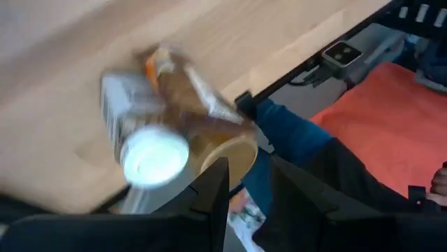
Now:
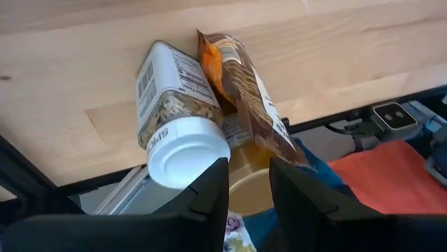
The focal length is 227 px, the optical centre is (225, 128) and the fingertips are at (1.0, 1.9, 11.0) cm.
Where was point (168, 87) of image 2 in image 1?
[121, 112]
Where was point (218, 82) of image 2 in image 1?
[161, 89]
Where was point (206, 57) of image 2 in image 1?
[147, 70]
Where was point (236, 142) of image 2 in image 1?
[193, 133]
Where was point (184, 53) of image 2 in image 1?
[130, 75]
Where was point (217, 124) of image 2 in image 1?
[170, 124]
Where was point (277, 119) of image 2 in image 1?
[214, 105]
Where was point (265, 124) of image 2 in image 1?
[202, 115]
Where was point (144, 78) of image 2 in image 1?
[104, 109]
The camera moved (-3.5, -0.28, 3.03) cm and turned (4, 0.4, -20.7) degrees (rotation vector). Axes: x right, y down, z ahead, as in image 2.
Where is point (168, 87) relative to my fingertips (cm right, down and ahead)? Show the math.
Same point in image 1: (121, 112)
Lens distortion: small
Corrected for the turn = (121, 112) rotated by (-4, -0.4, 20.7) degrees = (129, 92)
Parallax in x = 129 − 168 = -39 px
Pixels from centre = 129 − 225 = -96 px
Depth = (focal length × move right − pixels from centre × move ahead) ÷ parallax = (227 × (-3.5) − (-96) × 3.03) ÷ (-39) = (-794.5 − (-290.88)) ÷ (-39) = -503.62 ÷ (-39) = 12.9 cm
Right of the camera = (x − centre x) × depth ÷ focal length = (168 − 225) × 12.9 ÷ 227 = -3.2 cm
Down from the camera = (y − centre y) × depth ÷ focal length = (87 − 128) × 12.9 ÷ 227 = -2.3 cm
From the fingertips = (right, down, depth) − fingertips = (-3.2, -2.3, 12.9) − (1.0, 1.9, 11.0) = (-4.2, -4.2, 1.9) cm
Would the fingertips close on that exact spot? no
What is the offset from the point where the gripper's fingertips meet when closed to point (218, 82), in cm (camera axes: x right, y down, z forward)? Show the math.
Same point in image 1: (161, 89)
Lens distortion: small
Corrected for the turn = (161, 89) rotated by (-4, -0.4, 20.7) degrees = (175, 85)
Parallax in x = 175 − 218 = -43 px
Pixels from centre = 175 − 225 = -50 px
Depth = (focal length × move right − pixels from centre × move ahead) ÷ parallax = (227 × (-3.5) − (-50) × 3.03) ÷ (-43) = (-794.5 − (-151.5)) ÷ (-43) = -643 ÷ (-43) = 15.0 cm
Right of the camera = (x − centre x) × depth ÷ focal length = (218 − 225) × 15.0 ÷ 227 = -0.5 cm
Down from the camera = (y − centre y) × depth ÷ focal length = (82 − 128) × 15.0 ÷ 227 = -3.0 cm
From the fingertips = (right, down, depth) − fingertips = (-0.5, -3.0, 15.0) − (1.0, 1.9, 11.0) = (-1.5, -4.9, 4.0) cm
Would the fingertips close on that exact spot? no
